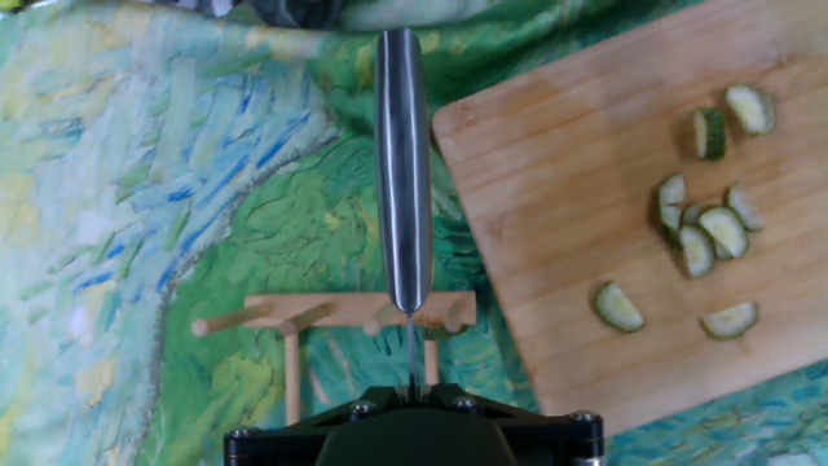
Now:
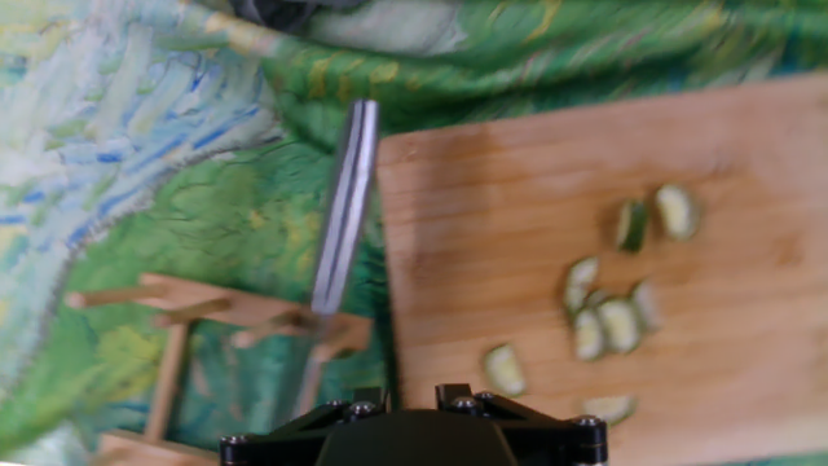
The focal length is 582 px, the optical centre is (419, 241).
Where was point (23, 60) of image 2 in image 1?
[78, 121]
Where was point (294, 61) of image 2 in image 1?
[338, 55]
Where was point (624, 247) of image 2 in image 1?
[706, 157]
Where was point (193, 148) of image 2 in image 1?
[257, 167]
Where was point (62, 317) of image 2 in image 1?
[169, 361]
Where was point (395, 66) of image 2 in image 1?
[436, 35]
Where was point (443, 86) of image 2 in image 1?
[487, 42]
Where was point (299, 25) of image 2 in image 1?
[331, 21]
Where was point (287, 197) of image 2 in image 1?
[357, 192]
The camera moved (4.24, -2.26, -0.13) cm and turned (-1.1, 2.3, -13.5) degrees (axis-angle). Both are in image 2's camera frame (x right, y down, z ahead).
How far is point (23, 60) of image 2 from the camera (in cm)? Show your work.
In image 1: (78, 121)
Lens distortion: small
With the camera's turn undone = (78, 121) rotated by (1.1, -2.3, 13.5) degrees = (84, 25)
Shift in x = 84 - 23 = 61 px
Pixels from centre = 84 - 419 = -335 px
Depth = (focal length * move right - pixels from centre * move ahead) / shift = (582 * 4.24 - (-335) * (-0.13)) / 61 = (2467.68 - 43.55) / 61 = 2424.13 / 61 = 39.7 cm
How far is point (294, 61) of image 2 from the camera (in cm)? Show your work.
In image 1: (338, 55)
Lens distortion: small
With the camera's turn undone = (338, 55) rotated by (1.1, -2.3, 13.5) degrees = (361, 25)
Shift in x = 361 - 294 = 67 px
Pixels from centre = 361 - 419 = -58 px
Depth = (focal length * move right - pixels from centre * move ahead) / shift = (582 * 4.24 - (-58) * (-0.13)) / 67 = (2467.68 - 7.54) / 67 = 2460.14 / 67 = 36.7 cm
